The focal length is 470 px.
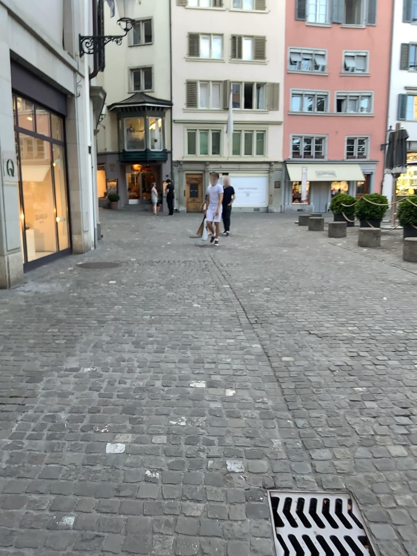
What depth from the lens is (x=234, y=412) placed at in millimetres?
2807

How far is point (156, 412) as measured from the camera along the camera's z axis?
277 centimetres

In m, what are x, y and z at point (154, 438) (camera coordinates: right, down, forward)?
(-0.28, 0.89, 2.48)

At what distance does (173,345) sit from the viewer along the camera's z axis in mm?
3965

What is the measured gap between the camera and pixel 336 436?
100 inches

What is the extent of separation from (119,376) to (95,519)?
4.73ft

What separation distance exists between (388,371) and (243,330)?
1.42 meters

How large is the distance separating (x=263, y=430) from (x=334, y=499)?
61 cm

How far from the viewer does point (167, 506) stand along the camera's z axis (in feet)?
6.49

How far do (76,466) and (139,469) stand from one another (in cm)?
30

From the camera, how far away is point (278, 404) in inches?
115

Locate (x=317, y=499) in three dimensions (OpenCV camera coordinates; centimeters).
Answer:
(49, 102, 208)

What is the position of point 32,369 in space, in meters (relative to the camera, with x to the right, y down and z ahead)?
(-1.27, 0.71, 3.37)

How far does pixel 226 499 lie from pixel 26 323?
3.03 metres

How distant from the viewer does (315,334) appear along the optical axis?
426cm

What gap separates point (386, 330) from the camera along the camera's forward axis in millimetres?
4332

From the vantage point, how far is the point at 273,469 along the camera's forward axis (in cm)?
227
